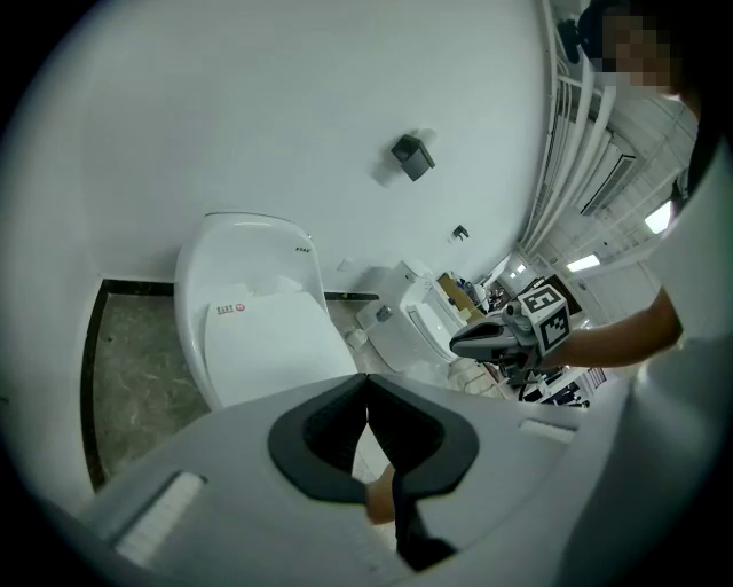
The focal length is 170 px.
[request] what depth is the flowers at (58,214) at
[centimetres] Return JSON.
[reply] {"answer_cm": null}
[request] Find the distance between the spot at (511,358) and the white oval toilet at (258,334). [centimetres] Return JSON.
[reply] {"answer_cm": 51.2}
